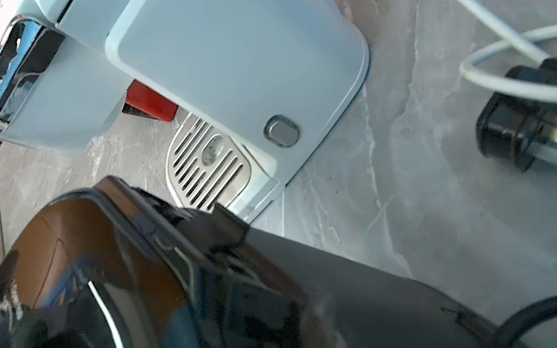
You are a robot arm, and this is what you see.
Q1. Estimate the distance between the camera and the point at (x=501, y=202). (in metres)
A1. 0.291

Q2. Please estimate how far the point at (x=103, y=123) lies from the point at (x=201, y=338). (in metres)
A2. 0.219

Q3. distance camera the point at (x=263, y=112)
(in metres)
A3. 0.316

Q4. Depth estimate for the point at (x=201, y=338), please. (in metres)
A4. 0.089

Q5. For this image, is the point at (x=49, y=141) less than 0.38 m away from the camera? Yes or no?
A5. yes

